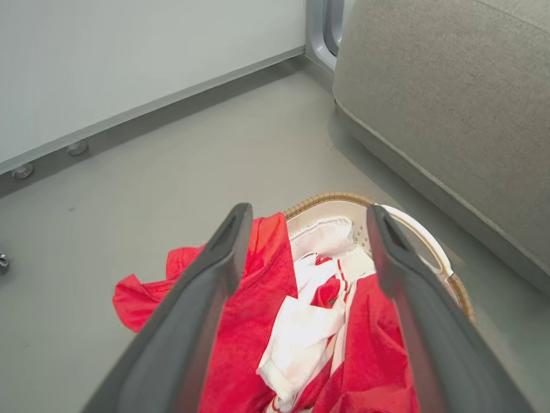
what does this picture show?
a gripper reaching over a round basket filled with red and white fabric on a grey floor.
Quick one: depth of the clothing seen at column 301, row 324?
32 cm
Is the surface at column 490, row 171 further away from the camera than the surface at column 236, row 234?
yes
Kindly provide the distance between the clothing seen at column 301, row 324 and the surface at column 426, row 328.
28 cm
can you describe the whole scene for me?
two dark gripper fingers point down toward a basket stuffed with red and white cloth, some of it spilling over the left side. the basket sits on a plain grey floor, with a grey upholstered piece of furniture to the right. a pale panel runs across the top left.
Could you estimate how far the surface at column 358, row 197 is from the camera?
36 cm
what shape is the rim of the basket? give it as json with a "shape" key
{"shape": "round"}
